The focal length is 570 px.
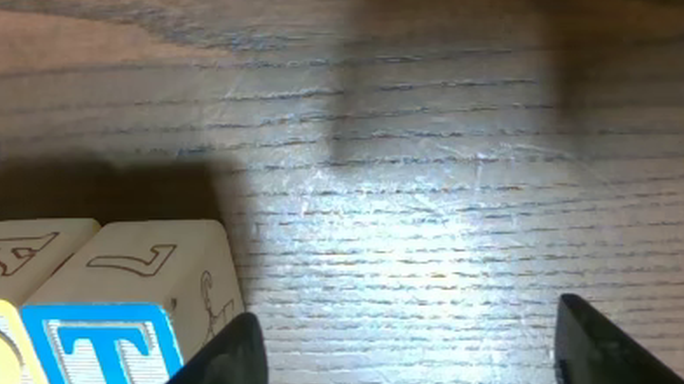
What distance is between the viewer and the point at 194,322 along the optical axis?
11.8cm

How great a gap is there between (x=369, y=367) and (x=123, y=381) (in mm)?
58

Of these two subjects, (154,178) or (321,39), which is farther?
(154,178)

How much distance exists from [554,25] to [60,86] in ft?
0.339

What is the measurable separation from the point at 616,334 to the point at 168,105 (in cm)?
9.6

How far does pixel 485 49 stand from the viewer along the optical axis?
10.5 centimetres

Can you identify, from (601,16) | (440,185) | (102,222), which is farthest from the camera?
(102,222)

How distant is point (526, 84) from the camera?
0.351ft

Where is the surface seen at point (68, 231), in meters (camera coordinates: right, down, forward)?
(-0.061, 0.009, 0.134)

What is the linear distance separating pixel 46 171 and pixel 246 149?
1.93 inches

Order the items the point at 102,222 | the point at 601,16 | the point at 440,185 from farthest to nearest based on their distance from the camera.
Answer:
the point at 102,222 → the point at 440,185 → the point at 601,16

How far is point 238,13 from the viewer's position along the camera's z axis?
111mm

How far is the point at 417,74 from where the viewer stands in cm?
11.0

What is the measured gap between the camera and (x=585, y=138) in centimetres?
11.0

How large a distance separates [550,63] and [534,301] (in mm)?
56

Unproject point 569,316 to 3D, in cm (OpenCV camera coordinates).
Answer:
(3.5, 1.9, 8.6)

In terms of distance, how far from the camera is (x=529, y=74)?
0.106 metres

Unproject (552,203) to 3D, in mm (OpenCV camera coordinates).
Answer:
(45, 2, 118)

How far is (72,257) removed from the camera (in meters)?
0.126

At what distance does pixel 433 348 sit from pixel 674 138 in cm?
7.4

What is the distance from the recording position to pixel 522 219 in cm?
12.1

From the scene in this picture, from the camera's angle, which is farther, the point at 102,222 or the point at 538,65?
the point at 102,222

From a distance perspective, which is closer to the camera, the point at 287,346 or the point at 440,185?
the point at 440,185
